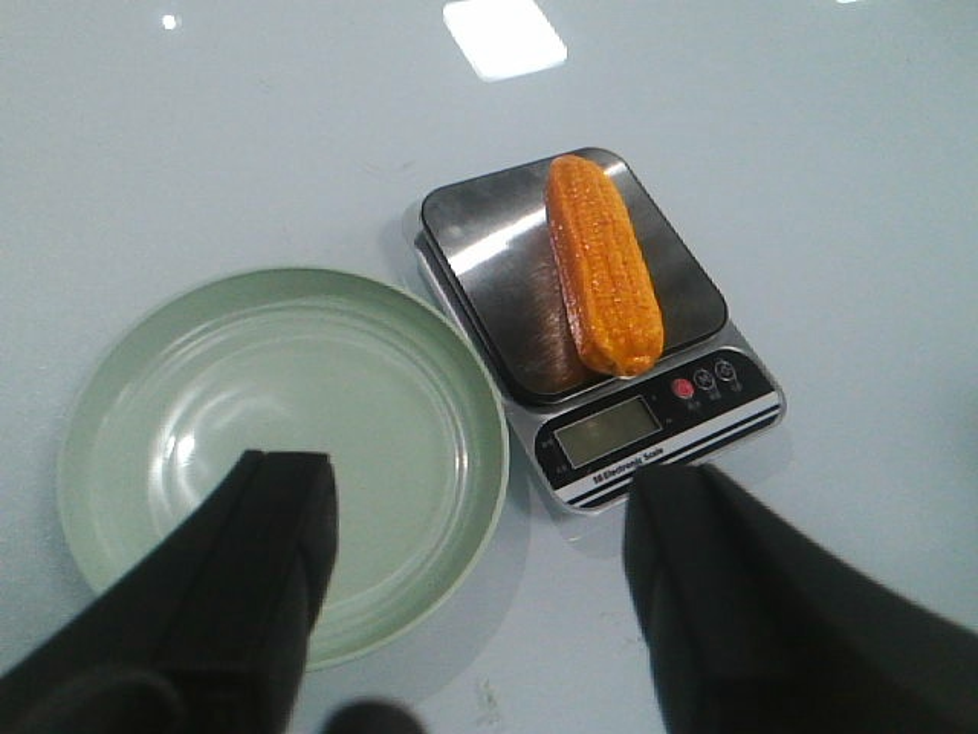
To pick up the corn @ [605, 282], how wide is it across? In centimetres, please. 4.1cm
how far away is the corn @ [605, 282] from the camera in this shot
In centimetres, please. 35.9cm
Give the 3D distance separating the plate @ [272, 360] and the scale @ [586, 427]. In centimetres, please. 16.3cm
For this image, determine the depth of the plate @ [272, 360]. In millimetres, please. 385mm
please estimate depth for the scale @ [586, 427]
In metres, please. 0.376m
